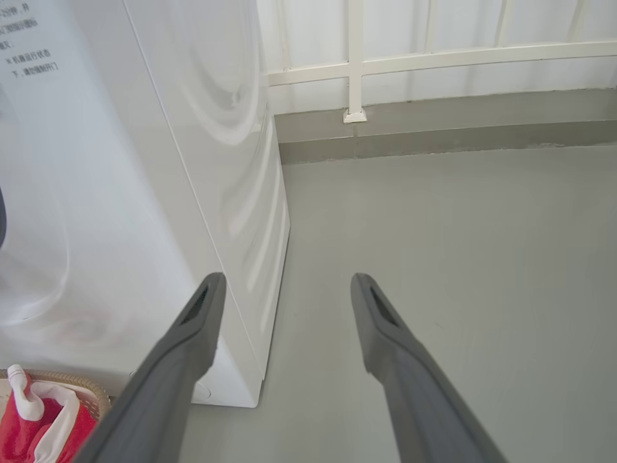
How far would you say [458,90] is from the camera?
105.5 centimetres

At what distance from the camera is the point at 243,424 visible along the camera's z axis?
44.0cm

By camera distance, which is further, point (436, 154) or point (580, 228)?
point (436, 154)

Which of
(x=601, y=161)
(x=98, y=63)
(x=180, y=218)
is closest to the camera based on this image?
(x=98, y=63)

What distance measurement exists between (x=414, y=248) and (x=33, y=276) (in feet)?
2.051

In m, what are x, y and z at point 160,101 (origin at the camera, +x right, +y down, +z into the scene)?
(-0.103, -0.091, 0.211)

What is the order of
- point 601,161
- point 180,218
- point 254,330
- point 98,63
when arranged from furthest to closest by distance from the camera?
point 601,161
point 254,330
point 180,218
point 98,63

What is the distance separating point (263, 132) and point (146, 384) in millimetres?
488

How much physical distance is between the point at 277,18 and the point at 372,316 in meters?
1.010

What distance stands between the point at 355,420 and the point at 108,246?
384mm

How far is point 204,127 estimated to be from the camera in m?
0.282

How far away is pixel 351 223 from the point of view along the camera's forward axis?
2.464ft

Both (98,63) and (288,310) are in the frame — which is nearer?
(98,63)

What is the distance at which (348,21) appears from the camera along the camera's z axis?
2.727ft

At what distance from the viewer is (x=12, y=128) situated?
0.191 m

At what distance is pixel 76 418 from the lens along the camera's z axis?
34.1cm

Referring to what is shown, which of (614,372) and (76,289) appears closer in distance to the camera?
(76,289)

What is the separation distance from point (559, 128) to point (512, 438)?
817mm

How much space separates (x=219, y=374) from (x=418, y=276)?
405mm

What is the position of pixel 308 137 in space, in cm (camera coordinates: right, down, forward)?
(-0.3, -27.7, 94.4)

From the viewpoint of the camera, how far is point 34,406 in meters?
0.329

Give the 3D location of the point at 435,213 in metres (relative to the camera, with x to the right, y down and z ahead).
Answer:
(0.287, -0.041, 0.751)

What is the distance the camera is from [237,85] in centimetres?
37.7
